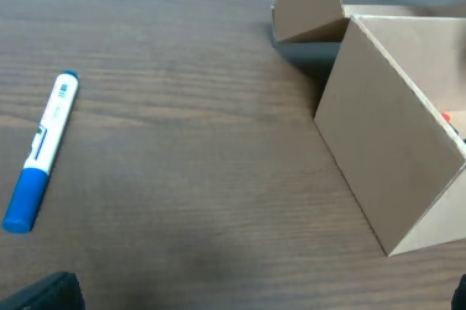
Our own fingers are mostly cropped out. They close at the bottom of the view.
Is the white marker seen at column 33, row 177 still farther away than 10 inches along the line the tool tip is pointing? no
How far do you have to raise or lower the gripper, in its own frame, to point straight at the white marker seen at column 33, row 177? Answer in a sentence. The up/down offset of the white marker seen at column 33, row 177 from the tool axis, in the gripper's own frame, is 1.8 inches down.
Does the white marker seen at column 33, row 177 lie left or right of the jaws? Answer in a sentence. Compared with the jaws, the white marker seen at column 33, row 177 is off to the left.
